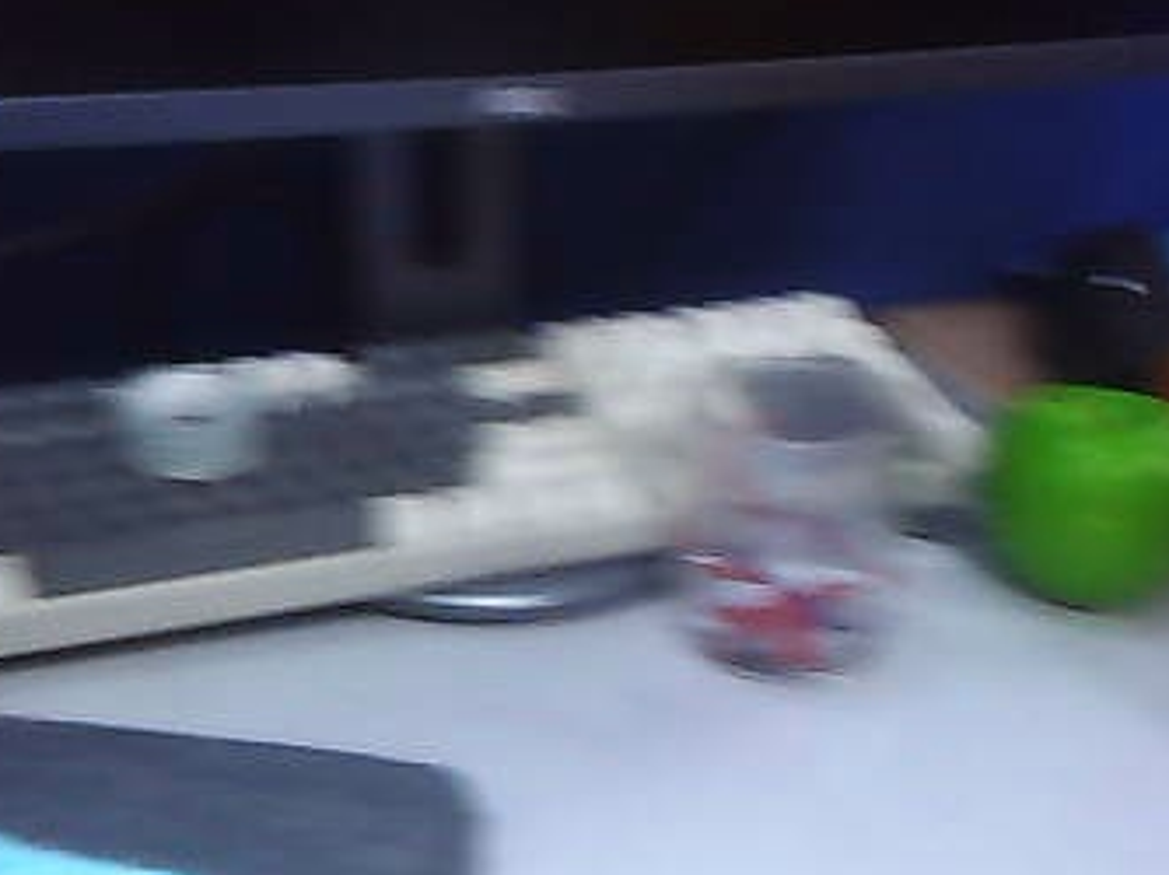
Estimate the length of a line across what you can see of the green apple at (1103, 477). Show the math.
True span ≈ 7.8 cm
Endpoints: (1088, 603), (1114, 391)
Apparent span = sqrt((1114 - 1088)^2 + (603 - 391)^2) = 214 px
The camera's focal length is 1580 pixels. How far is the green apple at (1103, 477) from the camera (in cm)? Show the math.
Distance from the camera = focal length * true span / apparent span = 1580 * 7.8 / 214 = 57.6 cm
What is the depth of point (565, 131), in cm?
69.0
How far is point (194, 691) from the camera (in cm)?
52.6
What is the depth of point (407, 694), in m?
0.526
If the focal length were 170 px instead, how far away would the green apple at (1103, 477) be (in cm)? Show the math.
Distance from the camera = focal length * true span / apparent span = 170 * 7.8 / 214 = 6.2 cm
